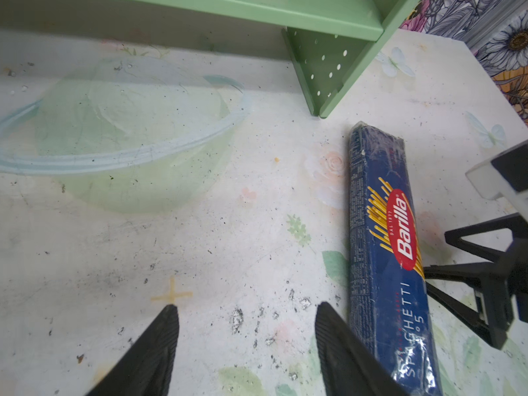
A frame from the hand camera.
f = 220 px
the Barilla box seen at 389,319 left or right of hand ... right
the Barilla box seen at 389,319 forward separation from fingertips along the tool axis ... 6.7 centimeters
